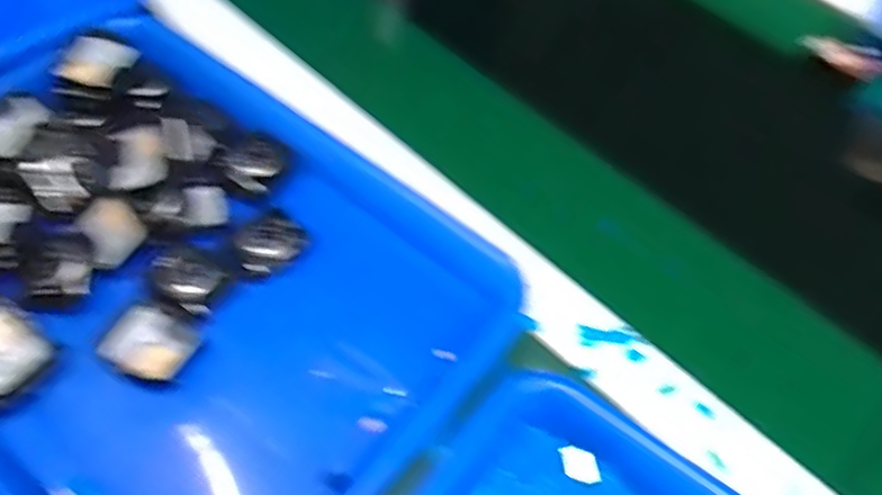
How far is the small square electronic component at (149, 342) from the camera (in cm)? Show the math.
Endpoints: (175, 311), (123, 374)
Real size ≈ 4.0 cm
Size in the image = √((175 - 123)² + (374 - 311)²) = 82 px
Focal length ≈ 740 px
Distance = focal length · real size / size in the image = 740 · 4.0 / 82 = 36.1 cm
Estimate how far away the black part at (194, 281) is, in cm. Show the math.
Endpoints: (154, 259), (222, 295)
Real size ≈ 4.1 cm
Size in the image = √((222 - 154)² + (295 - 259)²) = 77 px
Distance = focal length · real size / size in the image = 740 · 4.1 / 77 = 39.4 cm
